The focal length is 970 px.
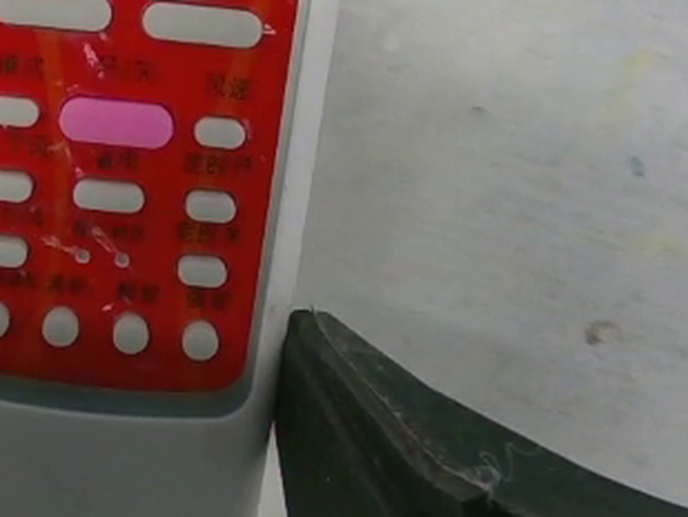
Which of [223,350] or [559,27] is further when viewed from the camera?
[559,27]

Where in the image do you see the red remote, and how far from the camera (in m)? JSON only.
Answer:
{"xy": [130, 10], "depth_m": 0.116}

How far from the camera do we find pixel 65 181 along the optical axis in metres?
0.120

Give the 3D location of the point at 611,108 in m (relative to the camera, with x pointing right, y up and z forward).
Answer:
(0.046, 0.027, 0.185)

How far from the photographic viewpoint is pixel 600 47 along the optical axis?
18.3 centimetres

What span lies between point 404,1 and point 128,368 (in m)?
0.089

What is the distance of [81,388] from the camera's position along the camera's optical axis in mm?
129

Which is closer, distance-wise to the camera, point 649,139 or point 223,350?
point 223,350

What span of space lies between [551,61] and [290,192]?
0.243 ft

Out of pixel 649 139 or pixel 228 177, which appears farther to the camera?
pixel 649 139

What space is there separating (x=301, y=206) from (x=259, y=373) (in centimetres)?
2.4

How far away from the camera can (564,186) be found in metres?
0.188

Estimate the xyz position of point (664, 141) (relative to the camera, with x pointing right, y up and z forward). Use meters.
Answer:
(0.055, 0.021, 0.187)

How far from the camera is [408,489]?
0.087m

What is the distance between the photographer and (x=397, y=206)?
18.8 centimetres

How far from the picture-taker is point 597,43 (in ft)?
0.599

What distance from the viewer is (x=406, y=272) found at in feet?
0.627

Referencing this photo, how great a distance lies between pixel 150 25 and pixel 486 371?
10.6 cm
